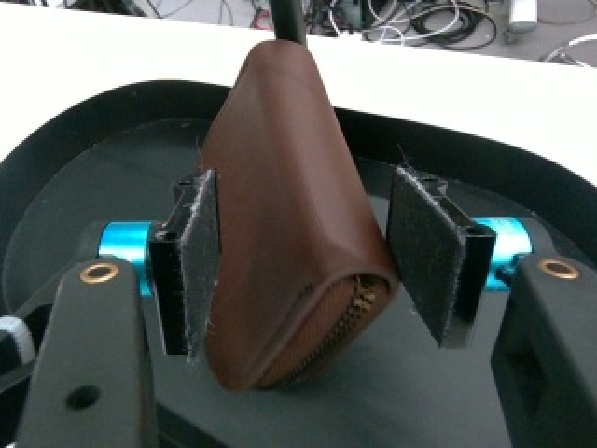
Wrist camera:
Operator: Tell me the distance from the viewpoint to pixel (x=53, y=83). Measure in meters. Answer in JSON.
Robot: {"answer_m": 0.295}
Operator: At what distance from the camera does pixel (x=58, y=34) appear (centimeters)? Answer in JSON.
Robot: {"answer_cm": 34.0}
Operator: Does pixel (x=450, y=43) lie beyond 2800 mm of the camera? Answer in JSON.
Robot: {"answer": false}
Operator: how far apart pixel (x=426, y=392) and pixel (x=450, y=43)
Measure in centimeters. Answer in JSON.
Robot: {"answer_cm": 140.3}
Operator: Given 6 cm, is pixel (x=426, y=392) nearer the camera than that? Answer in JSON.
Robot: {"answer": false}
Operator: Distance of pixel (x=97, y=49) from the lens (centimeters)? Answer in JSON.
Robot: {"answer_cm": 31.2}
